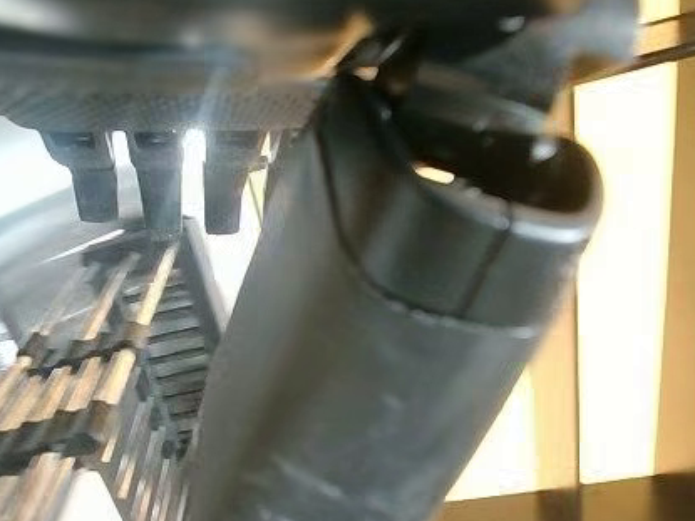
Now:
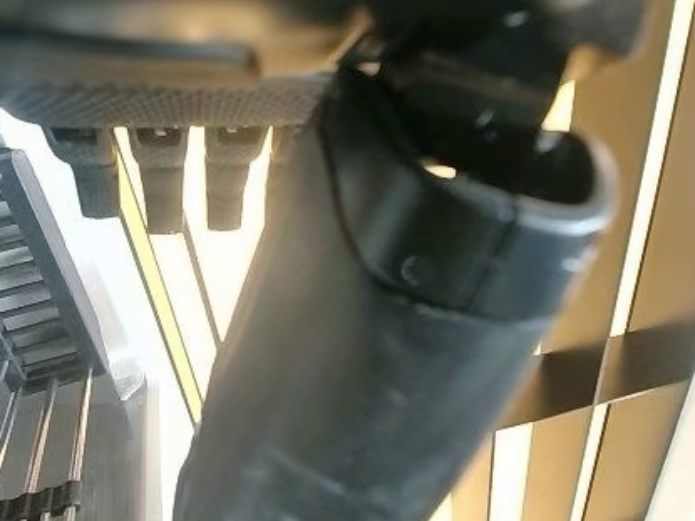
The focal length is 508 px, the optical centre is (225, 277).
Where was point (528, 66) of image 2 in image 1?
on the gripper
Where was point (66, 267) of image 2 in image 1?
hidden
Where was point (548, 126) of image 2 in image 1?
on the gripper
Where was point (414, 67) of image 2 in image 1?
on the gripper
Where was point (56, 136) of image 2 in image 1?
on the gripper
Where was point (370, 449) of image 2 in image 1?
on the gripper
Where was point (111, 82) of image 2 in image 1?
on the gripper
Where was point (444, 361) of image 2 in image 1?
on the gripper
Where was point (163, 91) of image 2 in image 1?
on the gripper
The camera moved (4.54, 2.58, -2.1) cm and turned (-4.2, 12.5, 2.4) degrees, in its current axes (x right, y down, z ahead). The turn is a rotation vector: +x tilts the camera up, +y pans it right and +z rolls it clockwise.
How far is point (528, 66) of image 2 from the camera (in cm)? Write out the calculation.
Same point in image 1: it moves with the camera, so can't triangulate
Estimated depth ≈ 5.1 cm
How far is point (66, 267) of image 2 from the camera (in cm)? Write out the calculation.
Same point in image 1: hidden, so can't triangulate
Estimated depth ≈ 40.2 cm
